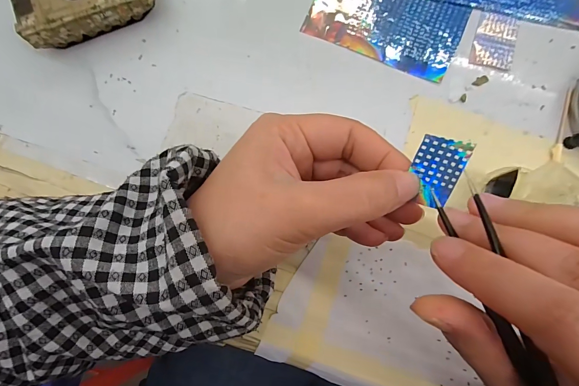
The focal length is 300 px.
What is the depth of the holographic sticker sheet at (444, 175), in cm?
13.2
